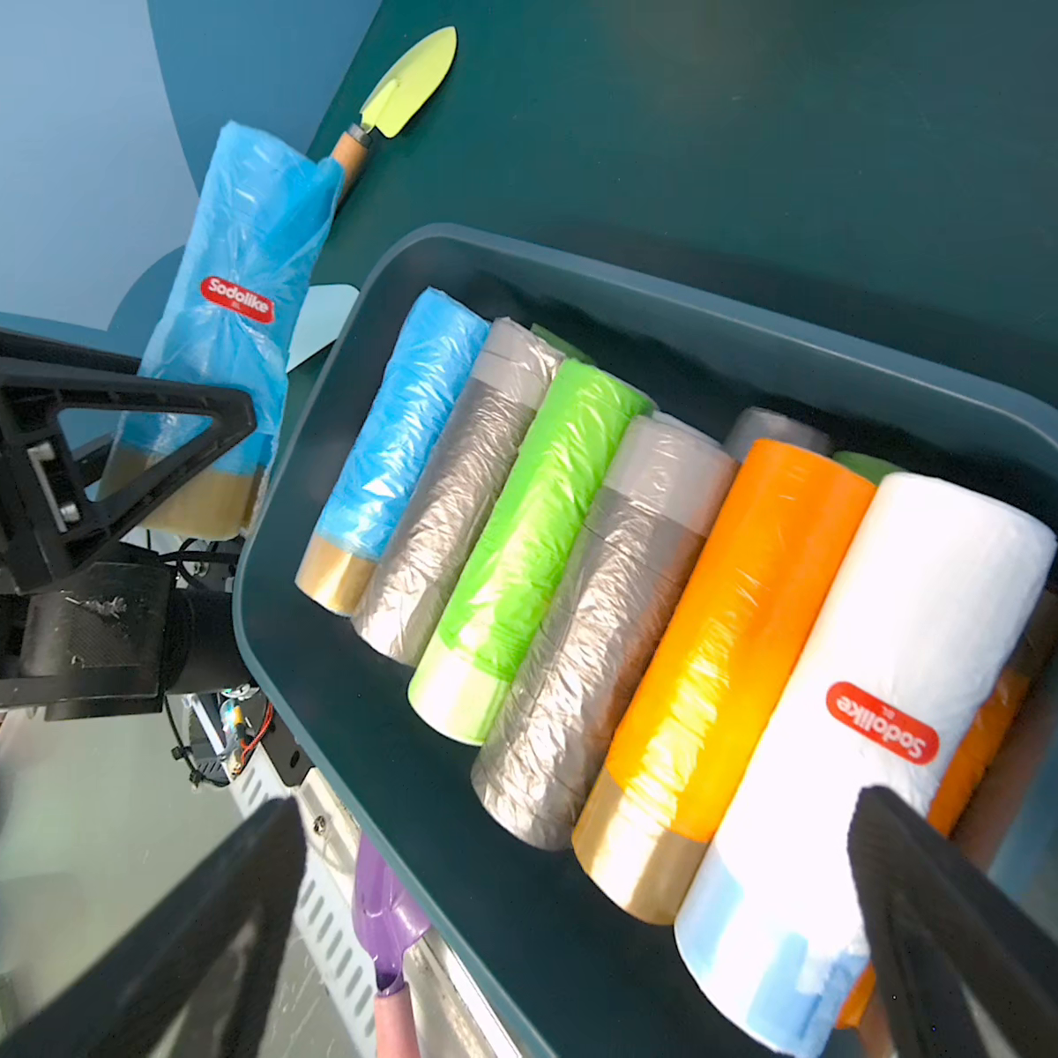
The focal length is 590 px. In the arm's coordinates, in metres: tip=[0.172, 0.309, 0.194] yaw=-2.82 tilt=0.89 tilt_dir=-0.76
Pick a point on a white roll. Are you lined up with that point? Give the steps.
White roll: pixel (895, 659)
Where the gripper would land if it went straight down: (738, 778)
Error right in the picture ≈ 0.046 m
Error up in the picture ≈ 0.030 m
Picture right, in the arm's axes = (cos(yaw), sin(yaw)) = (cos(-2.82), sin(-2.82)) = (-0.949, -0.316)
Picture up, in the arm's axes = (-sin(yaw), cos(yaw)) = (0.316, -0.949)
Move = error right × picture right + error up × picture up = 0.046 × (-0.949, -0.316) + 0.030 × (0.316, -0.949) = (-0.034, -0.043) m
Target = tip + move = (0.172, 0.309) + (-0.034, -0.043) = (0.138, 0.266) m
Distance to move = √((-0.034)² + (-0.043)²) = 0.055 m
Lined up (within 0.02 m)? 0.055 ≥ 0.02, so no
